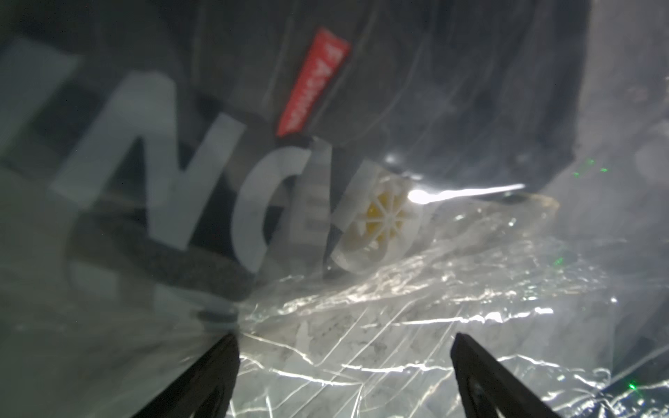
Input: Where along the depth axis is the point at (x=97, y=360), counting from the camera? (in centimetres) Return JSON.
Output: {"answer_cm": 7.4}
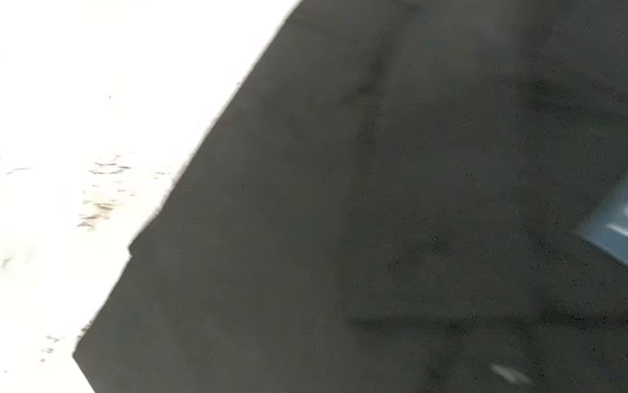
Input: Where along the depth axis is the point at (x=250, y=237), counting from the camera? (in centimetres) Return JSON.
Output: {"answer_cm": 20.4}
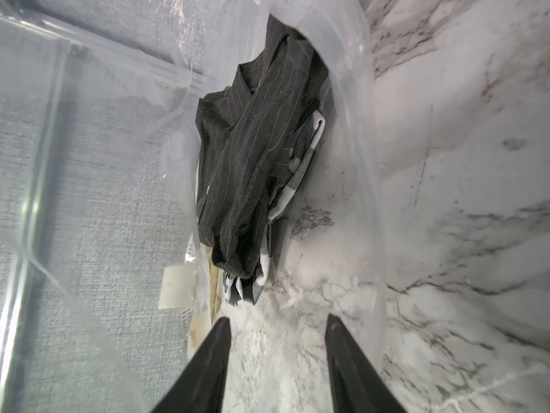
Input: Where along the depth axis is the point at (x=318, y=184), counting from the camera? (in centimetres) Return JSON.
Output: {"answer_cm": 20.9}
